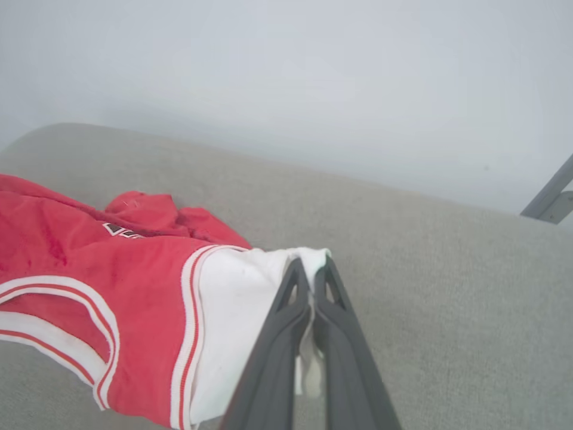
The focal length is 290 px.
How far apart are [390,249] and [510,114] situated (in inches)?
11.56

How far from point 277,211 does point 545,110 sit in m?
0.407

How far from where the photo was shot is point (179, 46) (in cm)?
51.0

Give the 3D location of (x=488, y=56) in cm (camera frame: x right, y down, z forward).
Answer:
(26.6, -20.9, 36.5)

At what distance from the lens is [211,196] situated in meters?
0.410

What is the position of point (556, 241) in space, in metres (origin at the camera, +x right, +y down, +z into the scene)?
(0.331, 0.033, 0.336)

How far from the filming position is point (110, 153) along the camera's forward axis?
491 millimetres

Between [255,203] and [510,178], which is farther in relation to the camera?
[510,178]

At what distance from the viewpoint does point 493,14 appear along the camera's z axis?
1.082 ft

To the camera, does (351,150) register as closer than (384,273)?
No

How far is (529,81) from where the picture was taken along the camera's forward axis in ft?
1.214

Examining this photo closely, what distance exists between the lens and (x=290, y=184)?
412 millimetres

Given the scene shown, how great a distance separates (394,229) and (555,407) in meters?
0.220

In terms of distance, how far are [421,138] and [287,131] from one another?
24.6 centimetres

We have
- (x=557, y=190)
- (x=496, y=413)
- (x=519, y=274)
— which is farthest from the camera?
(x=557, y=190)

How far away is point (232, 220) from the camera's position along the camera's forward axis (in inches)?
14.98

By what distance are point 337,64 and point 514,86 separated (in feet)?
0.821

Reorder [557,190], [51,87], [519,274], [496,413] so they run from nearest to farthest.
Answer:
1. [496,413]
2. [519,274]
3. [557,190]
4. [51,87]

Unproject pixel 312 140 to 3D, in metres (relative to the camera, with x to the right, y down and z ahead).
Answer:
(0.051, -0.145, 0.572)

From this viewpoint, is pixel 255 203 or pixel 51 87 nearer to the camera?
pixel 255 203

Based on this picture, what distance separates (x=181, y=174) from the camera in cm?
44.3

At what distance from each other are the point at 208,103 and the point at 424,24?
399 mm

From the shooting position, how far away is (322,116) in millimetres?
524
